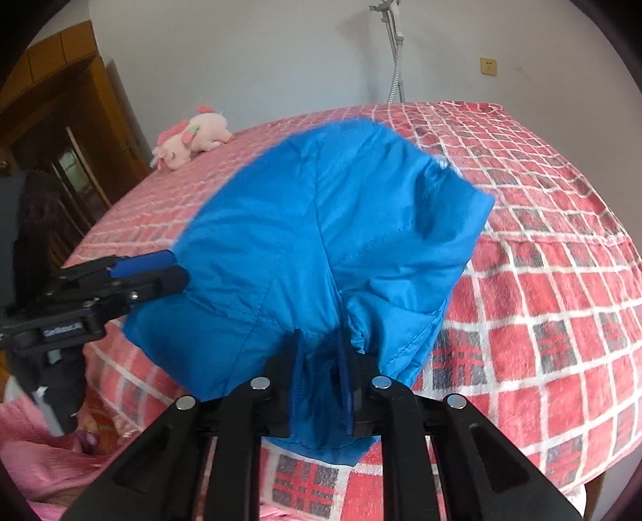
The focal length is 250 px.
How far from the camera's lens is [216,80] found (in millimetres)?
1074

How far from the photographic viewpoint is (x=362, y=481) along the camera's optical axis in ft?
0.373

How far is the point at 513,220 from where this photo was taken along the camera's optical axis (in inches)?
8.70

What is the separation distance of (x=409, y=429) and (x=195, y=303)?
12.9 cm

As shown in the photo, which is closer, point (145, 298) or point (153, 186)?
point (145, 298)

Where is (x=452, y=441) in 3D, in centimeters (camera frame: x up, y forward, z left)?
(-4.7, 5.0, -3.7)

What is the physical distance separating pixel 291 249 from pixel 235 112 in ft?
5.194

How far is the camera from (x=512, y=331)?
0.485 feet

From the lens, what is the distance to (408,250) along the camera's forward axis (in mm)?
133

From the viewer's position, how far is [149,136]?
142.5 centimetres

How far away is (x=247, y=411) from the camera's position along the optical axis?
0.061 m

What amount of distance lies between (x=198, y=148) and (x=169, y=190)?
1.041 feet

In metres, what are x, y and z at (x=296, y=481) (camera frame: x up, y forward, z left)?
(-0.138, 0.120, 0.017)

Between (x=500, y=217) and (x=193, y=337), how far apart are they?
0.318 metres

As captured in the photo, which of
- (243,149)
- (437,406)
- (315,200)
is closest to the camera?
(437,406)

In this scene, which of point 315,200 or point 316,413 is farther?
point 315,200

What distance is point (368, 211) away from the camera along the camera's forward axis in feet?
0.491

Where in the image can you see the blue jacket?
[321, 241]

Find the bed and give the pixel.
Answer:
(562, 281)
